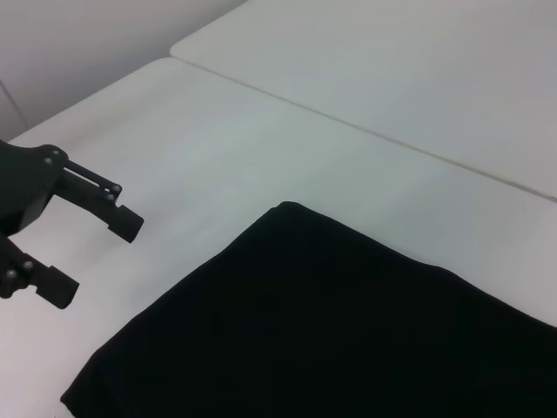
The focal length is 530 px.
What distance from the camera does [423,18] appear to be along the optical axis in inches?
25.54

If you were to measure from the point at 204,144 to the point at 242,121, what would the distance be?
5.0 centimetres

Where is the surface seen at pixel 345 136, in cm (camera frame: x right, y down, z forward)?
(6.0, -7.3, 51.4)

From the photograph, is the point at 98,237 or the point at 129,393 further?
the point at 98,237

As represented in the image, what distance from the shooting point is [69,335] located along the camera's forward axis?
411mm

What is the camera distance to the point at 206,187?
0.509 m

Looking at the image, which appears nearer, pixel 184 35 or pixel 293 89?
pixel 293 89

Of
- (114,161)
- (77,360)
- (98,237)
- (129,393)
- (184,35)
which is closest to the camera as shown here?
(129,393)

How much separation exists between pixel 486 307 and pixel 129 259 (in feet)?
0.957

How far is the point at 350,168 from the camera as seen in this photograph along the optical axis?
0.476 m

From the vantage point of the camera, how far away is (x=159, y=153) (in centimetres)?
57.6

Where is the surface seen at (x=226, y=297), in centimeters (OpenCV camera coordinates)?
(-3.9, 6.0, 36.6)

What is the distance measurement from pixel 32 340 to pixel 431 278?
30.6cm

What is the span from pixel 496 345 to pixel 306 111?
33.2 cm

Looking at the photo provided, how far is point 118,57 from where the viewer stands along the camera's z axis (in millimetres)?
774

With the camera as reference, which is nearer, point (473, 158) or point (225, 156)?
point (473, 158)

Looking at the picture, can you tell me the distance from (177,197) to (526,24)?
16.45 inches

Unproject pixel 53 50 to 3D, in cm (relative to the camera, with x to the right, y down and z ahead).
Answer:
(-30.9, -21.6, 71.6)

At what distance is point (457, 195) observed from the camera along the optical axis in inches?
16.45

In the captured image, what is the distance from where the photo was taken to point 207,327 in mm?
348

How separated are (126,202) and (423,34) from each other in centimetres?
38.8

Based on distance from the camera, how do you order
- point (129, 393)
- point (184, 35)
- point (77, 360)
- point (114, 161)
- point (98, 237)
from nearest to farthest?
point (129, 393) → point (77, 360) → point (98, 237) → point (114, 161) → point (184, 35)

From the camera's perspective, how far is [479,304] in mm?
323
